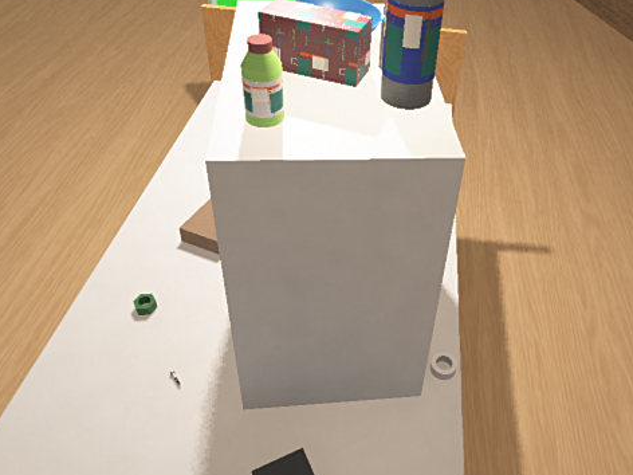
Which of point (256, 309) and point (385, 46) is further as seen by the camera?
point (256, 309)

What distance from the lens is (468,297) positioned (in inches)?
83.85

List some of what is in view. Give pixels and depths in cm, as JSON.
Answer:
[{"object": "bottle", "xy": [415, 2], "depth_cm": 69.7}]

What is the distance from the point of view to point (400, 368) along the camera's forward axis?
103.0cm

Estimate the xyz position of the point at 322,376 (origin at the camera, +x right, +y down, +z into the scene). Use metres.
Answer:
(0.013, 0.237, 1.033)

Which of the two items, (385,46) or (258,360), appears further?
(258,360)

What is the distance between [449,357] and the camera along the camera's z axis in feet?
3.705

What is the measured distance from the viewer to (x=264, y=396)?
1.065 metres

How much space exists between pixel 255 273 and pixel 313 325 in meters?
0.147

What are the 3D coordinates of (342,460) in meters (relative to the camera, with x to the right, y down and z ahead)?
(0.046, 0.372, 1.014)

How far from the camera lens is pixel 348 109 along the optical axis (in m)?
0.804

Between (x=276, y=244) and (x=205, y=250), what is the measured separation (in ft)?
1.969

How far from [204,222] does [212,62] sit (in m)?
0.750

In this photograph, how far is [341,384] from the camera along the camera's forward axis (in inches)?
41.47

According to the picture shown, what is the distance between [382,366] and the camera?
1024mm

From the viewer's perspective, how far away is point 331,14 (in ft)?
2.729

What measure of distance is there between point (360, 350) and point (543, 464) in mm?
1012

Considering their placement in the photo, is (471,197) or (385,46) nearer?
(385,46)
